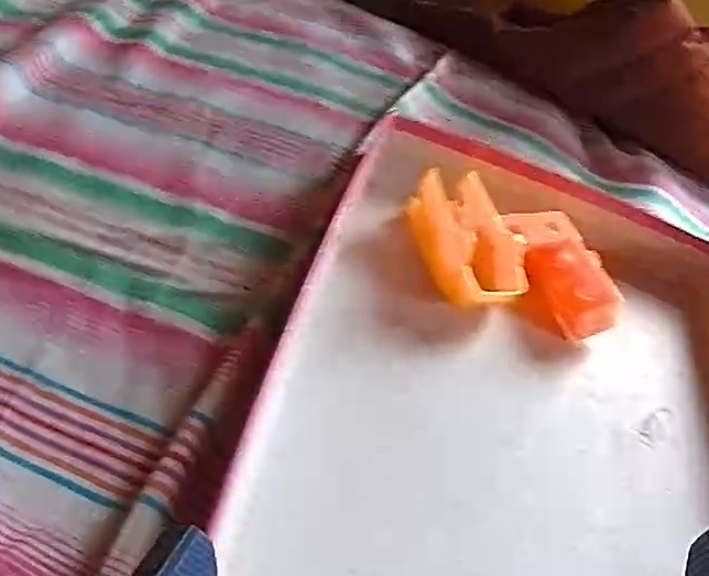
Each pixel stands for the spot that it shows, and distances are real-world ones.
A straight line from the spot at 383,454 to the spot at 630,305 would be 16.0 cm long.
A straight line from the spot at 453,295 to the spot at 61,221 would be 16.4 cm long.
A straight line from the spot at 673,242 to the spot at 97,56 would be 33.4 cm long.
